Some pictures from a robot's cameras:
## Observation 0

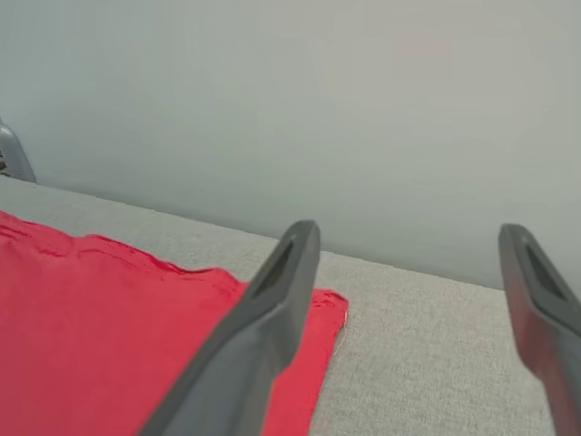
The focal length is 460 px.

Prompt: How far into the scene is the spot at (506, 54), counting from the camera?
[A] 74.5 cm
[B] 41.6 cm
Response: B

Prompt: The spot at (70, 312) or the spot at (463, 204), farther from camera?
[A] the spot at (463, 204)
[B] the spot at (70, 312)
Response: A

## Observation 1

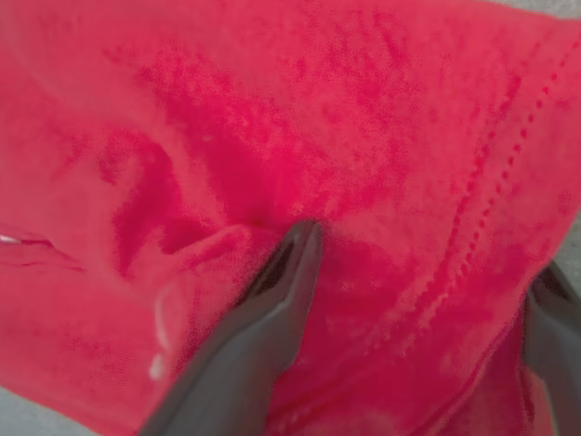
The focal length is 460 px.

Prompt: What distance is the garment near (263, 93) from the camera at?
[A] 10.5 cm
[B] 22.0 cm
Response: A

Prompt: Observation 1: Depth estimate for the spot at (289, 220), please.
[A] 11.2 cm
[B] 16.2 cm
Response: A

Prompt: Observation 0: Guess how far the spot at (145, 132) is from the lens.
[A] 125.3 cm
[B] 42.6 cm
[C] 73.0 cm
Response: C

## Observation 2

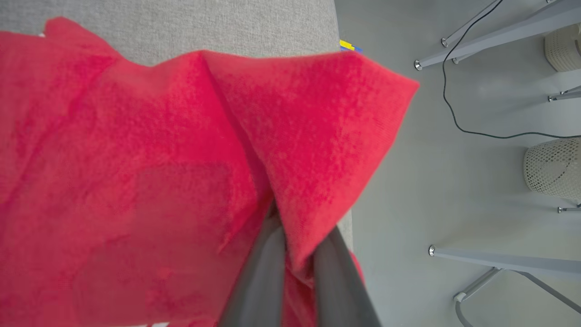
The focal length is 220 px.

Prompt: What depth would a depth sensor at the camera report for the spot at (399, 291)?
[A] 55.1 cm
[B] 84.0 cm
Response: B

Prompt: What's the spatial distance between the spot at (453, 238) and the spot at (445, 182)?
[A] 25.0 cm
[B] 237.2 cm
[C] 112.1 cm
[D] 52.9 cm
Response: A

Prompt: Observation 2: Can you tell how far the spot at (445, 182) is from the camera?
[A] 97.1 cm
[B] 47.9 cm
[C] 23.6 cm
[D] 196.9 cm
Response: A

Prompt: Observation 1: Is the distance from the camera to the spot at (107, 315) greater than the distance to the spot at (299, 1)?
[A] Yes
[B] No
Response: A

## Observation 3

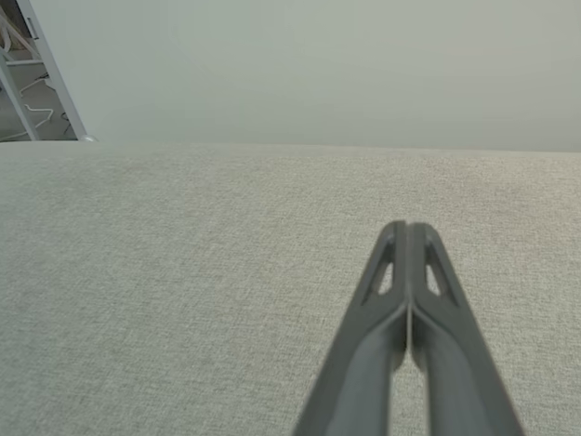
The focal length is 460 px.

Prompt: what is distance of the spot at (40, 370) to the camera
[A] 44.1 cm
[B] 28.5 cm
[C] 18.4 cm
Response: B

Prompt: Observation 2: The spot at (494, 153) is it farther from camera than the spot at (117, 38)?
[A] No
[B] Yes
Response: B

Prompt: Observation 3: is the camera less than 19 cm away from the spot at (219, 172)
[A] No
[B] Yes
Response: A

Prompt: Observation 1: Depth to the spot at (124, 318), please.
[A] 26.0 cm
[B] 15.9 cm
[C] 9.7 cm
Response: B

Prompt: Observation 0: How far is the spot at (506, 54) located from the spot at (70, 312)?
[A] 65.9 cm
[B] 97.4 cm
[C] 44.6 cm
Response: C

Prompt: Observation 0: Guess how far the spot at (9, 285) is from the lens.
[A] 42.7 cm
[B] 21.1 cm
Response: A

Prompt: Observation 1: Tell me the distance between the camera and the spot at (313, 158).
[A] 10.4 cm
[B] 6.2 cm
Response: A

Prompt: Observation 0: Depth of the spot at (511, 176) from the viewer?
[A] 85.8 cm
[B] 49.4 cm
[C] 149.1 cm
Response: B

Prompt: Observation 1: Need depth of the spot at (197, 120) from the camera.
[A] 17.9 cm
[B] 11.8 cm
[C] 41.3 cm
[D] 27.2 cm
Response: B

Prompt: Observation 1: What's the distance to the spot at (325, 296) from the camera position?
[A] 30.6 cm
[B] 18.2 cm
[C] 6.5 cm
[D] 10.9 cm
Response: D

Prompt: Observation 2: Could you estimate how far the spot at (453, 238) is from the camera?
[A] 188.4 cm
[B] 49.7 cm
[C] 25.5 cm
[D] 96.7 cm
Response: D

